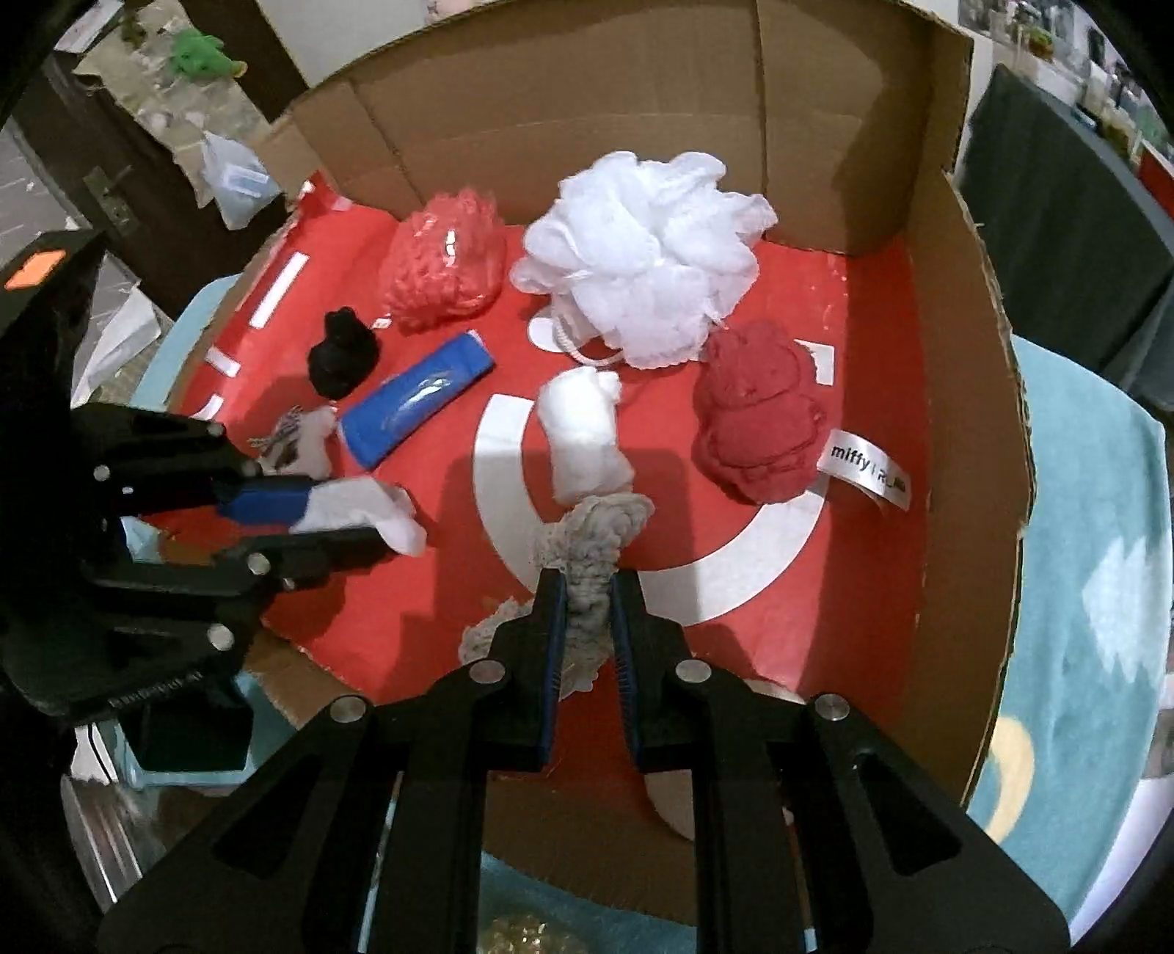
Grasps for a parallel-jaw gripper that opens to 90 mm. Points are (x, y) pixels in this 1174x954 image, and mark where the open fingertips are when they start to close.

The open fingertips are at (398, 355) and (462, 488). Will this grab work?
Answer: No

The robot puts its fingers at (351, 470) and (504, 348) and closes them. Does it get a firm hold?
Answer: Yes

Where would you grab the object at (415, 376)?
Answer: [[350, 468], [495, 338]]

